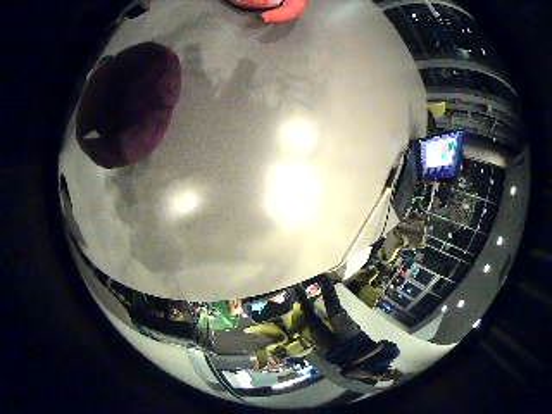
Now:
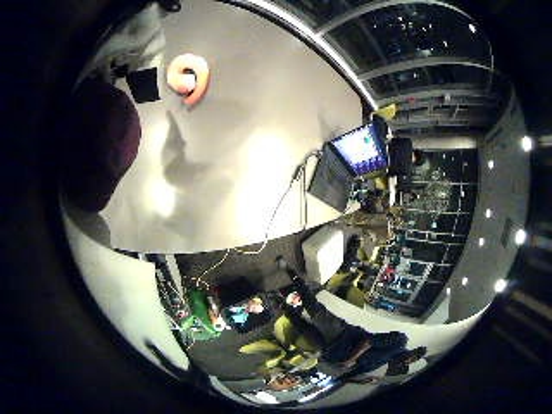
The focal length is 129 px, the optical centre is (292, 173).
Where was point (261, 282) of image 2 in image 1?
hidden
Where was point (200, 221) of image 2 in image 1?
[272, 261]
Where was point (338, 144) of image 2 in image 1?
[422, 146]
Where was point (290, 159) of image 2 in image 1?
[386, 156]
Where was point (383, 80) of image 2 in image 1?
[431, 73]
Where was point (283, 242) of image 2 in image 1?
hidden
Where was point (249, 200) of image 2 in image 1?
[342, 220]
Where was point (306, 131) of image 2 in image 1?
[402, 123]
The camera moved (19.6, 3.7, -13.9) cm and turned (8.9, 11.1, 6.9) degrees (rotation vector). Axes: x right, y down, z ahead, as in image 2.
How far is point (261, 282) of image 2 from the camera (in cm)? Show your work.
Match in image 1: hidden, so can't triangulate
Depth ≈ 108.2 cm
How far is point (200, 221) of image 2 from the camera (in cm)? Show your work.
Match in image 1: (272, 261)
Lens distortion: too large to triangulate
Depth ≈ 28.1 cm
